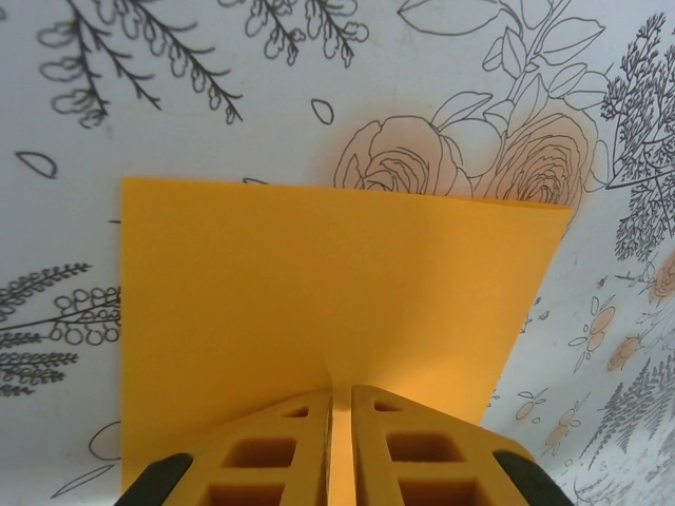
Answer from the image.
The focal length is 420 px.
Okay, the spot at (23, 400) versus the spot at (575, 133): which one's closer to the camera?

spot at (23, 400)

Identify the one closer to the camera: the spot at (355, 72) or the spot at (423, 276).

spot at (355, 72)

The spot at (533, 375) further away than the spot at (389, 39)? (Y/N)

Y

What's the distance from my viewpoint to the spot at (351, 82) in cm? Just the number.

6.3

